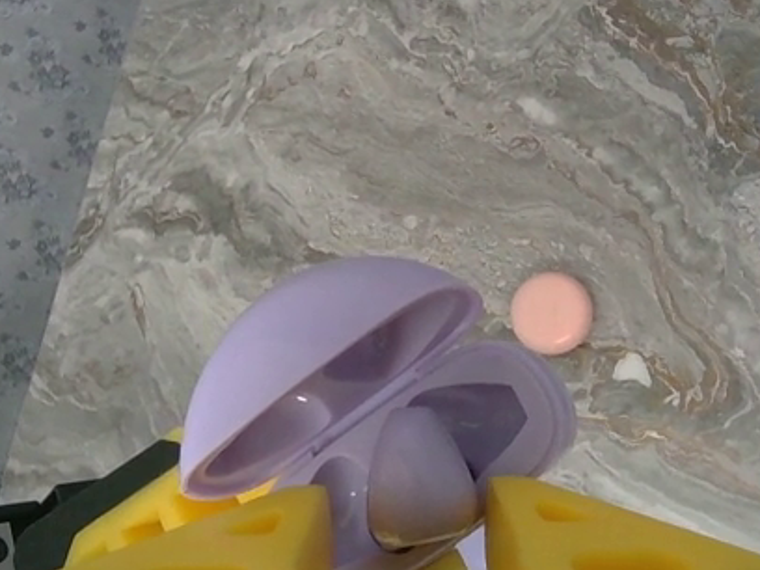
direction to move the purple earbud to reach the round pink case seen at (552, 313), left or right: right
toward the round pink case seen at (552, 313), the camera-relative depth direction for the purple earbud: farther
